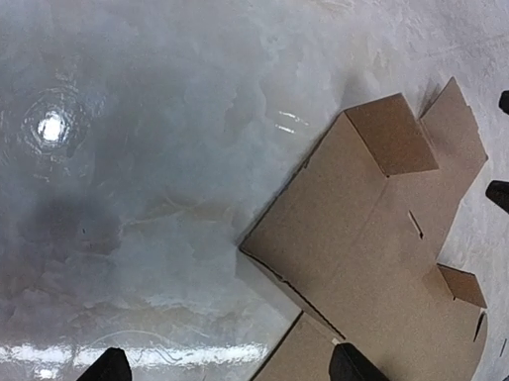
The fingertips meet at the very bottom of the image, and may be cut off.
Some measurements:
Q: Compared with the jaws, is the cardboard at (350, 238) on the left or the right? Tell me briefly.
A: The answer is right.
Q: After a 44 millimeters push forward along its pointing axis, is the end effector still shy of the cardboard at (350, 238)?
A: yep
